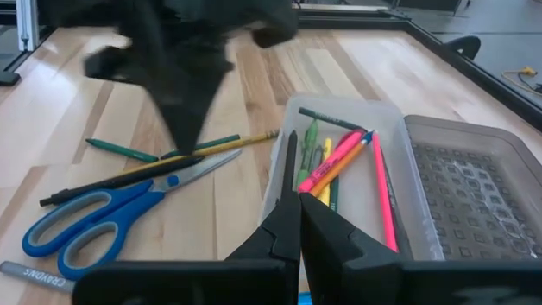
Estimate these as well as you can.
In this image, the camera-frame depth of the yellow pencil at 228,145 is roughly 0.313 metres.
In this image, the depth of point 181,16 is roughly 0.189 metres.
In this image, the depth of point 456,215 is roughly 0.263 metres.
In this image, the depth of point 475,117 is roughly 0.405 metres.
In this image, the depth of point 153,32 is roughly 0.190 metres.
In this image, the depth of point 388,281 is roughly 0.040 metres.
